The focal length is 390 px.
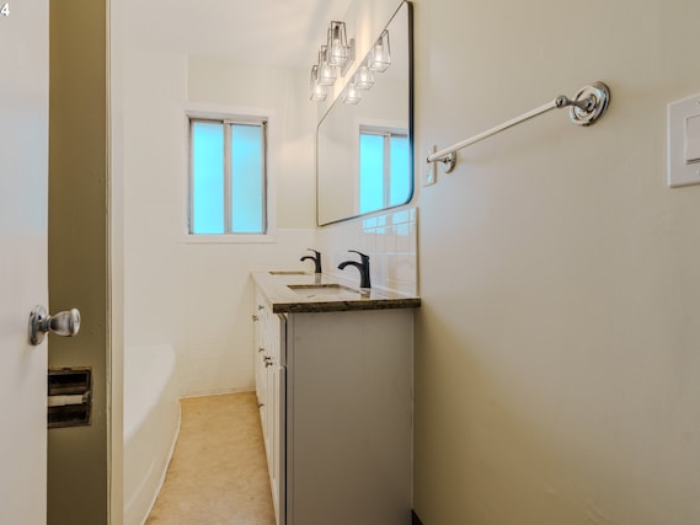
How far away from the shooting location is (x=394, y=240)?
1.72 metres

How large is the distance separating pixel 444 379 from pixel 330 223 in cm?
168

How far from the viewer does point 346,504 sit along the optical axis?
141 centimetres

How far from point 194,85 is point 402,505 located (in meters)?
3.03

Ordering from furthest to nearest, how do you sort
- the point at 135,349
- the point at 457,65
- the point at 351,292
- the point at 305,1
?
the point at 135,349 > the point at 305,1 > the point at 351,292 > the point at 457,65

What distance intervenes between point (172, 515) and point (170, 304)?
5.18ft

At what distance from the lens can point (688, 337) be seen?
62cm

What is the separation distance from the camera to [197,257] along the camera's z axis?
299 cm

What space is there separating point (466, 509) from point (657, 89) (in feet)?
3.84

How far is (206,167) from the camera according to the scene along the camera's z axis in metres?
3.13

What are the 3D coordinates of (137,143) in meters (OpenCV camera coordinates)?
(-1.53, -0.86, 2.81)

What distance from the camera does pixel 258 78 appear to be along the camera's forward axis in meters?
3.11

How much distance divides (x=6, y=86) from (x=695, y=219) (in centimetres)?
103

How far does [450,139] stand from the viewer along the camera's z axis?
1271 millimetres

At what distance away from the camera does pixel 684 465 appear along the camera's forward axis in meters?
0.63

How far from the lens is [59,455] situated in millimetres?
972

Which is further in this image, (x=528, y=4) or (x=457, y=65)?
(x=457, y=65)

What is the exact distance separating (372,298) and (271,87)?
2348 millimetres

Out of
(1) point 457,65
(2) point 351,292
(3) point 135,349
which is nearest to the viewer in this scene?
(1) point 457,65

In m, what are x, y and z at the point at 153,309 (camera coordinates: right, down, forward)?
(-1.44, 0.34, 2.85)

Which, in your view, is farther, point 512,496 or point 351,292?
point 351,292

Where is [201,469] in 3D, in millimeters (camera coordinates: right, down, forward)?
(-760, 1054, 1997)

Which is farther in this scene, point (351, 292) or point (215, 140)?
point (215, 140)
